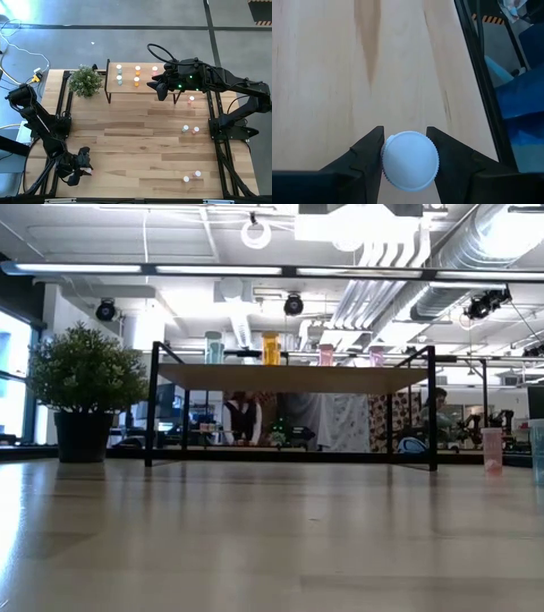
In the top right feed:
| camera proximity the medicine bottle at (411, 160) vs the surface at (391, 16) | medicine bottle at (411, 160) |
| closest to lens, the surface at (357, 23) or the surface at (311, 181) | surface at (311, 181) |
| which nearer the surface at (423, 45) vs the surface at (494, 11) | surface at (423, 45) |
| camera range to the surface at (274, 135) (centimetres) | 12.3 |
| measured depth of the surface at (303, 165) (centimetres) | 12.4 |
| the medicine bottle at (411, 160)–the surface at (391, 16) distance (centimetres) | 17.0 |
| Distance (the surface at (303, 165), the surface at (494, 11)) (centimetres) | 214.8 |
